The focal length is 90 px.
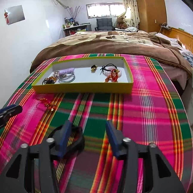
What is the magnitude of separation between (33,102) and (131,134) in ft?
0.85

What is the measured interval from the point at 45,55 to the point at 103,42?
1.848ft

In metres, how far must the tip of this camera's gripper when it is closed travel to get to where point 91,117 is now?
0.05

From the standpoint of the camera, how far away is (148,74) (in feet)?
0.86

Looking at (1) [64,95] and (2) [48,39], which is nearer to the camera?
(1) [64,95]

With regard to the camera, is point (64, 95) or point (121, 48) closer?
point (64, 95)

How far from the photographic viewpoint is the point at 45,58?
0.71 metres

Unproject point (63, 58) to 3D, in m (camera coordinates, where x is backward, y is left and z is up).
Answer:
(-0.417, 0.162, 0.193)

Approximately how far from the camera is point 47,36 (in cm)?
153.6

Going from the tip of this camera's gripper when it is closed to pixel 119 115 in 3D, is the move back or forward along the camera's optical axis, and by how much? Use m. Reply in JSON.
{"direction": "forward", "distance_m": 0.044}

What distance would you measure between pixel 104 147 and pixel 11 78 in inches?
61.14

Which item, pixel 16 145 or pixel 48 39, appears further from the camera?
pixel 48 39

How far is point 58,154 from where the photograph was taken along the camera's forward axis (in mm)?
60

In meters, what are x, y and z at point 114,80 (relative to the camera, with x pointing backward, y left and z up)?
(-0.237, -0.049, 0.042)

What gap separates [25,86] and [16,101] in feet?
0.26

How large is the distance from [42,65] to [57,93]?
0.900 ft

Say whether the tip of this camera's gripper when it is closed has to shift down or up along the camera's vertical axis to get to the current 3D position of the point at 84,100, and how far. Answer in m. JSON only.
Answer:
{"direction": "up", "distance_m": 0.032}

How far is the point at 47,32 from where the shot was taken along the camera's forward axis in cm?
148.5

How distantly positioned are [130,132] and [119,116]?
4.0 centimetres

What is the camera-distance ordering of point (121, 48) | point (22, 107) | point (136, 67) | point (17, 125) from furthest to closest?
point (121, 48) → point (136, 67) → point (22, 107) → point (17, 125)

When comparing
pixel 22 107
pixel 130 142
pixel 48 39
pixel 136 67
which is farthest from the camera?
pixel 48 39

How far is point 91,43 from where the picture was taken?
74.7 cm

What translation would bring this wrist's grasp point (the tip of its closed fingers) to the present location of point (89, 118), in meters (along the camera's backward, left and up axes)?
(-0.046, 0.002, -0.001)

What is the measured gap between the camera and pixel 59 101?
0.21 m

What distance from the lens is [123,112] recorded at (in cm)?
17.4

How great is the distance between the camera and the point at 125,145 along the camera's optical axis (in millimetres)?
72

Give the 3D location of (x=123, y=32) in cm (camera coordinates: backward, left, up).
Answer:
(-113.2, -44.6, 100.6)
